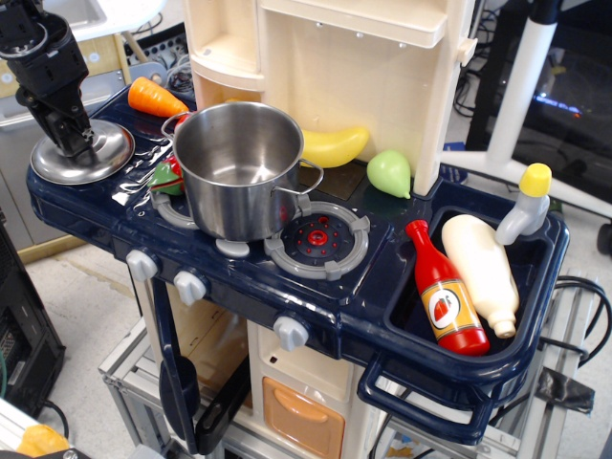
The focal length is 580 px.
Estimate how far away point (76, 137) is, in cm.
50.4
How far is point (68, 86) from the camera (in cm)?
47.3
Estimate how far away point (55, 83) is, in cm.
46.8
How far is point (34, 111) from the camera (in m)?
0.503
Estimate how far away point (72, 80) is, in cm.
47.7
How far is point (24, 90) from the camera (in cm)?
49.4
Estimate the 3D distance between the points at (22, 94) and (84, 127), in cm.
7.2
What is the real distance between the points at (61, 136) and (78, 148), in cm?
3.1
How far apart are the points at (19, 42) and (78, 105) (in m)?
0.060
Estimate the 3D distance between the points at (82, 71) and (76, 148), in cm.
7.0
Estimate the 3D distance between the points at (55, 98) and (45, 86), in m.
0.012
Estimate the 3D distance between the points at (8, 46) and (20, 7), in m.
0.034
